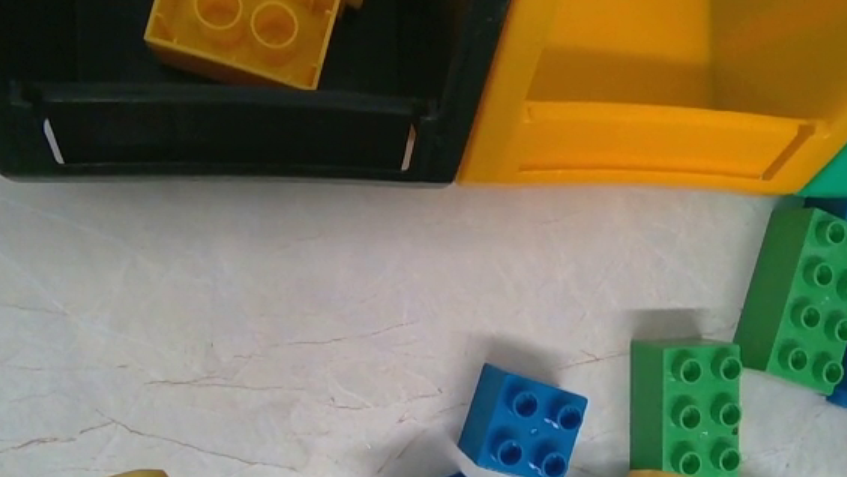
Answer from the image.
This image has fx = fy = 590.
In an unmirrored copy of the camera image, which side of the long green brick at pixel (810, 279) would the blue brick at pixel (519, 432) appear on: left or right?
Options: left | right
left
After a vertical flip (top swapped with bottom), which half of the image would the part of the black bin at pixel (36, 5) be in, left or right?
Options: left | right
left
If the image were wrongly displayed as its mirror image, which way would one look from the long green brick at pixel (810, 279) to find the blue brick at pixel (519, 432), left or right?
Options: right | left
right
